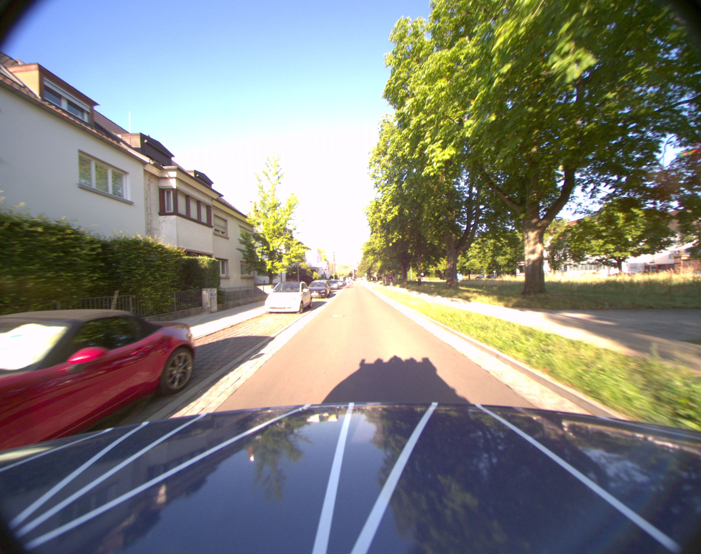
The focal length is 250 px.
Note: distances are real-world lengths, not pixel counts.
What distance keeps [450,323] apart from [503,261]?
5236 centimetres

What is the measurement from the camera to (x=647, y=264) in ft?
143

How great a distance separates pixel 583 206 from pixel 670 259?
161 ft

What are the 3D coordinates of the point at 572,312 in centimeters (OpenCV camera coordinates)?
(779, 116, 869)

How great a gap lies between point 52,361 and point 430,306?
1126 cm

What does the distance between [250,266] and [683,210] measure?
22756mm

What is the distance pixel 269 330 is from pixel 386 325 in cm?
392

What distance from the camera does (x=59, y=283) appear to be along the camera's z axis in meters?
5.73

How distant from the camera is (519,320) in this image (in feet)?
26.2

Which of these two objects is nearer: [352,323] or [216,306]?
[352,323]

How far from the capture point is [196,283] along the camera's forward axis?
11.3 metres

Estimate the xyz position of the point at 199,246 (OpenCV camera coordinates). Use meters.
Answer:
(-8.77, -1.91, 14.15)

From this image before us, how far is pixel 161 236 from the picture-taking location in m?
12.2

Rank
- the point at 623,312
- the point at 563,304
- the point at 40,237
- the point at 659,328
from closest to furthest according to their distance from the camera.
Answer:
the point at 40,237 → the point at 659,328 → the point at 623,312 → the point at 563,304

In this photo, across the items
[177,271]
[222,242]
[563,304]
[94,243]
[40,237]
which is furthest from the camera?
[222,242]

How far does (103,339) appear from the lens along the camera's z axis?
2666 millimetres

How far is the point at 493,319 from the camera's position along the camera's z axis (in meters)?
7.88

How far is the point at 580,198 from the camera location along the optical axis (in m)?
12.9

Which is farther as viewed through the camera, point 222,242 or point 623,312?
point 222,242

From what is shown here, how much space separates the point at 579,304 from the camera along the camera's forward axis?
30.7 ft

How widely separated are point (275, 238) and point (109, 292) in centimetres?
1385

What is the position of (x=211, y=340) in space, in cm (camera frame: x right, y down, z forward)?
(-402, 174, 707)

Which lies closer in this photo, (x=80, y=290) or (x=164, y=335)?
(x=164, y=335)
